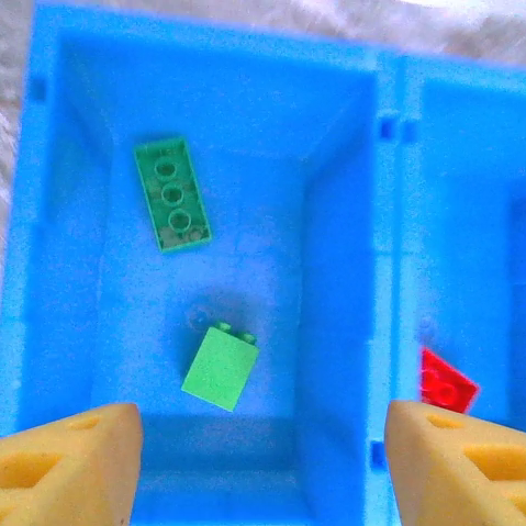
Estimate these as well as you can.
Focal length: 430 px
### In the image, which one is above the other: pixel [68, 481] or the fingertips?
the fingertips

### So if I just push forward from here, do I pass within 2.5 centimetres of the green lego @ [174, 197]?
nope

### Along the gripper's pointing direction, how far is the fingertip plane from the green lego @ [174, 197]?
18.2 centimetres

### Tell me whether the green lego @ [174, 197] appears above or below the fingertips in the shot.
above

